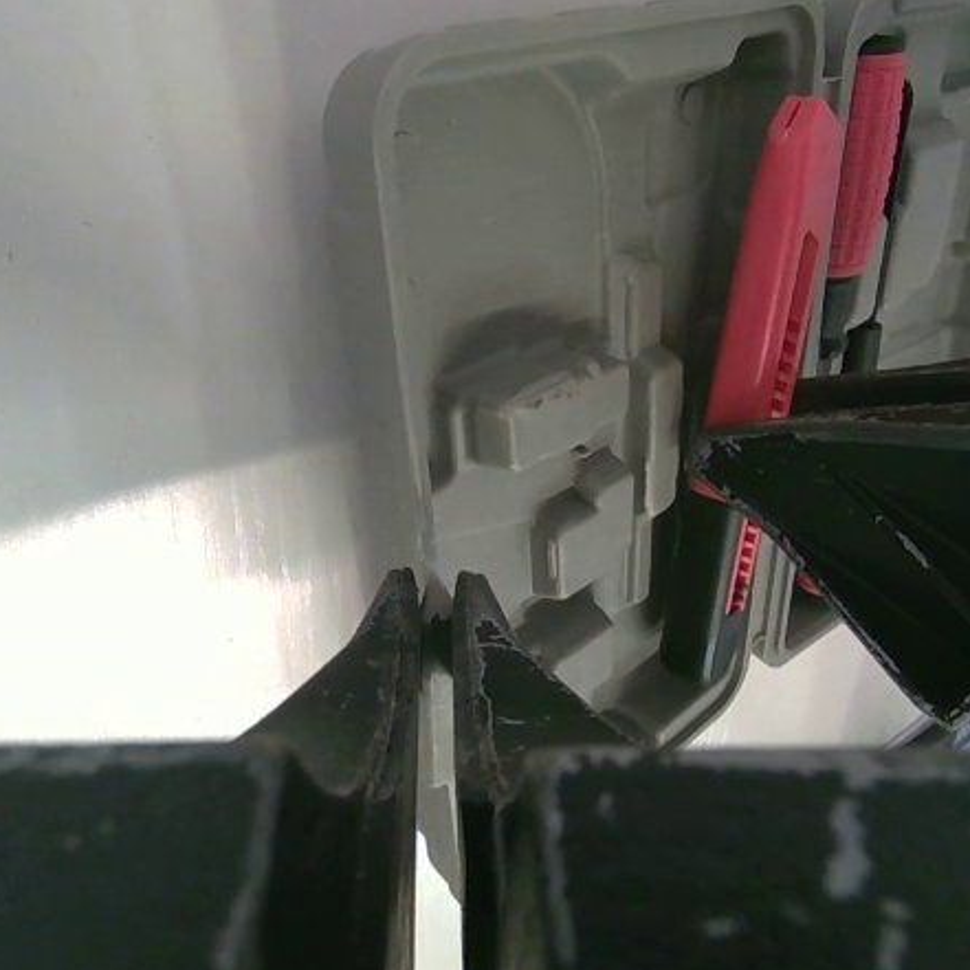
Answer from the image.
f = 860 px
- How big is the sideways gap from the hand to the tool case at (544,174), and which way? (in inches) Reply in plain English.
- The TCP must translate sideways to align with the tool case at (544,174), by 0.8 inches to the right.
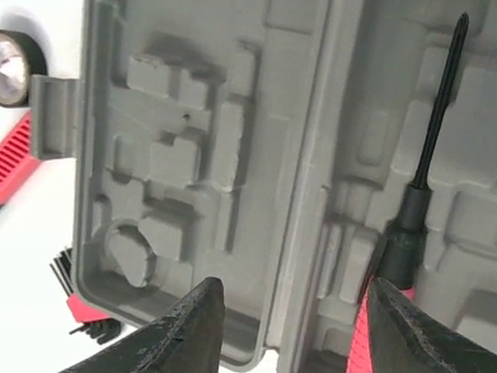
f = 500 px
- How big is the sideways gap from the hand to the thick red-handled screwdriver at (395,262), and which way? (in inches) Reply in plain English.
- The TCP must translate sideways to align with the thick red-handled screwdriver at (395,262), by 1.6 inches to the right.
